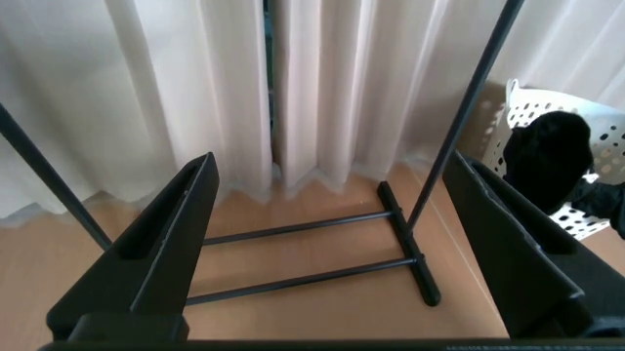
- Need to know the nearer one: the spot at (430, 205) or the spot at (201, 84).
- the spot at (201, 84)
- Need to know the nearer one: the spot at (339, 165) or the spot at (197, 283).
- the spot at (197, 283)
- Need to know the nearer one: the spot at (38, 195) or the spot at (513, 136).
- the spot at (513, 136)
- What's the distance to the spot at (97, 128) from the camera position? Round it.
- 78cm
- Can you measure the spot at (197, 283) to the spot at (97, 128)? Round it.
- 47cm
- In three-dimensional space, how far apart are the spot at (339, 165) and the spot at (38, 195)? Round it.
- 87cm
